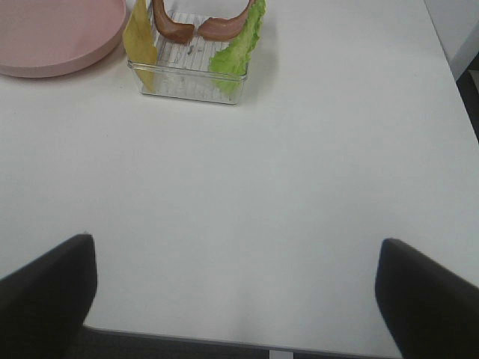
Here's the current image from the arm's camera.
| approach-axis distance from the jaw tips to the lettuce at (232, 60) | 34.2 cm |
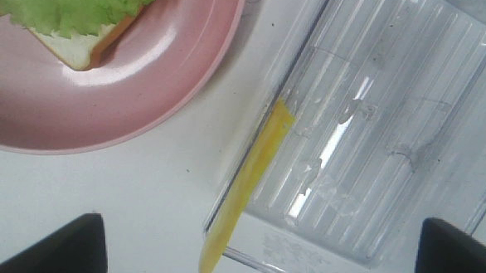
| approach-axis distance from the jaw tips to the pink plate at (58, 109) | 12.6 cm |
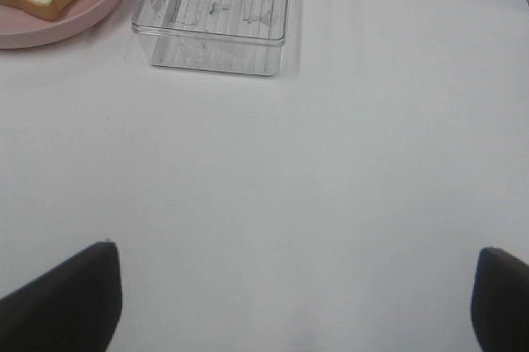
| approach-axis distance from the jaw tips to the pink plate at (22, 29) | 35.9 cm |
